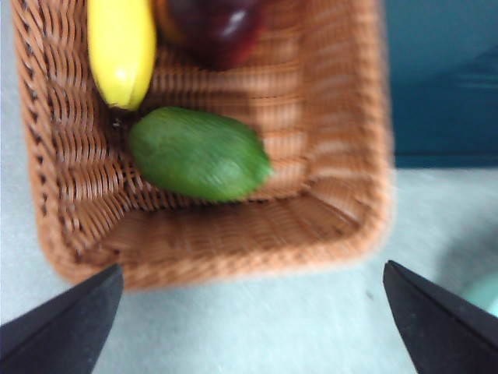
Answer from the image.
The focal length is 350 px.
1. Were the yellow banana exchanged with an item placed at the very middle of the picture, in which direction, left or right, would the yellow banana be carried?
right
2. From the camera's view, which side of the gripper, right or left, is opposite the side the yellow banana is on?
right
